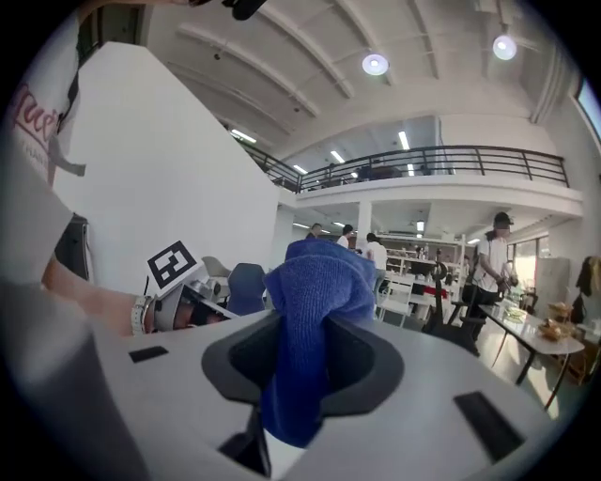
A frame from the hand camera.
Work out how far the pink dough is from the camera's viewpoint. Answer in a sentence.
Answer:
I can't tell, because I don't see any pink dough.
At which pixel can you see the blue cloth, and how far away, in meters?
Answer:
column 319, row 281, 0.10 meters
